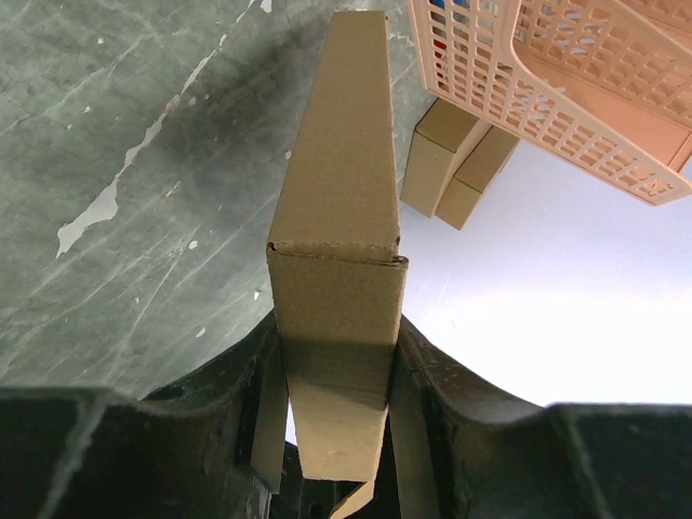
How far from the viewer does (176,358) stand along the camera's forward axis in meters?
0.333

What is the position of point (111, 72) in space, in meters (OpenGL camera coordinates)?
(-0.087, 0.071, -0.157)

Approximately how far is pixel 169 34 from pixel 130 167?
0.194ft

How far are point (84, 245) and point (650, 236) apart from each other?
885 millimetres

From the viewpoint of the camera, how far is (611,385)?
2.375ft

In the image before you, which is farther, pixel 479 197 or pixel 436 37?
pixel 479 197

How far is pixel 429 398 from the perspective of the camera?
0.269 ft

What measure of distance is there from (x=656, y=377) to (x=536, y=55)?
0.599m

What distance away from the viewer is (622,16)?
330 mm

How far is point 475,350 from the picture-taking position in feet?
2.509

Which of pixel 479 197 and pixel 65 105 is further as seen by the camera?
pixel 479 197

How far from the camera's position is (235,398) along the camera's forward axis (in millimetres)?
76

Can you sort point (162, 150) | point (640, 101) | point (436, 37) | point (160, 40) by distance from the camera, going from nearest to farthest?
point (160, 40), point (162, 150), point (436, 37), point (640, 101)

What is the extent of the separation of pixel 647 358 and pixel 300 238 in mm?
845

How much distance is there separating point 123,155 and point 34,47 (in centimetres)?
5.6

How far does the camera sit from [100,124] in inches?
6.47

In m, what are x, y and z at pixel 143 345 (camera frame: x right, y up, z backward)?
(-0.135, -0.056, -0.281)

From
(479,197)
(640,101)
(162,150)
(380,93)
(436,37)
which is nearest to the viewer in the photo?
(380,93)

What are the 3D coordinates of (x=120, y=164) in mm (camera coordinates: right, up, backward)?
(-98, 43, -184)

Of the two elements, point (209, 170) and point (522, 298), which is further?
point (522, 298)

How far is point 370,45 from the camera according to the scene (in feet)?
0.582

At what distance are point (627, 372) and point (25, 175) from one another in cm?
86.2

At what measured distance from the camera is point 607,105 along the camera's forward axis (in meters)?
0.431
